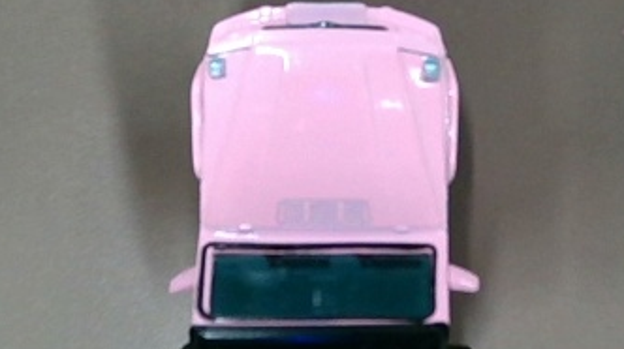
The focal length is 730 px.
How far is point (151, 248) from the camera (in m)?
0.175
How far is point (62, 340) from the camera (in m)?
0.179
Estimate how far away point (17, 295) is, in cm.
17.7
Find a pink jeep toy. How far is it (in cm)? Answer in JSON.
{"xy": [322, 100], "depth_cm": 13.3}
